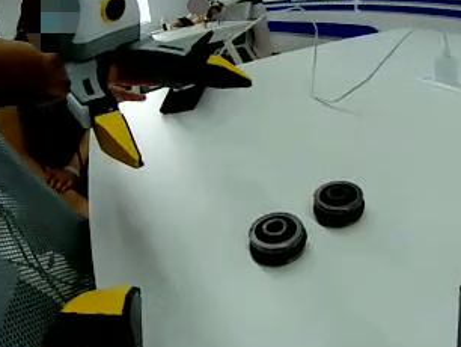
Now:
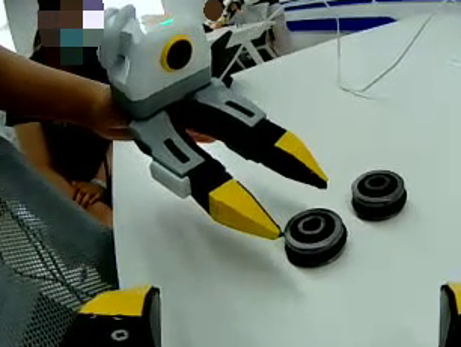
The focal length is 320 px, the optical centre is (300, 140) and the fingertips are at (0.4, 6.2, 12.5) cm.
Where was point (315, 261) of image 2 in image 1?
[276, 261]
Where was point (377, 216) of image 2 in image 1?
[336, 223]
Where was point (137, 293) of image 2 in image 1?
[118, 292]
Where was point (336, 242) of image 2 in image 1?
[296, 244]
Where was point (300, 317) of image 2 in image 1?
[264, 315]
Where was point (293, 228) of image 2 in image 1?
[257, 229]
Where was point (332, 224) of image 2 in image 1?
[293, 227]
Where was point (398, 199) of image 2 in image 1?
[356, 209]
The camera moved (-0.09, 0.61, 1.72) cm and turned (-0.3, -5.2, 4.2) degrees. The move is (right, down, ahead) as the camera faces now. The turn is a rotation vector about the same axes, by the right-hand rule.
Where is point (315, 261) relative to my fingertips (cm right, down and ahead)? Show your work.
In image 1: (276, 261)
Lens distortion: small
With the camera's turn undone = (276, 261) rotated by (0.3, 5.2, -4.2) degrees = (314, 259)
Parallax in y = 259 - 261 = -2 px, too small to triangulate
Depth by eye ≈ 19.6 cm
Right of the camera ≈ 1.0 cm
Down from the camera ≈ 7.8 cm
Offset = (right, down, depth) - fingertips = (1.0, 7.8, 19.6) - (0.4, 6.2, 12.5) = (0.6, 1.6, 7.1) cm
Between the fingers? no
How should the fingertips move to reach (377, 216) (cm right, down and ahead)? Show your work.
In image 1: (336, 223)
Lens distortion: small
With the camera's turn undone = (336, 223) rotated by (0.3, 5.2, -4.2) degrees = (372, 219)
Parallax in x = 372 - 377 = -5 px, too small to triangulate
Depth by eye ≈ 22.4 cm
Right of the camera ≈ 5.6 cm
Down from the camera ≈ 5.5 cm
Offset = (right, down, depth) - fingertips = (5.6, 5.5, 22.4) - (0.4, 6.2, 12.5) = (5.2, -0.7, 9.9) cm
Between the fingers? no
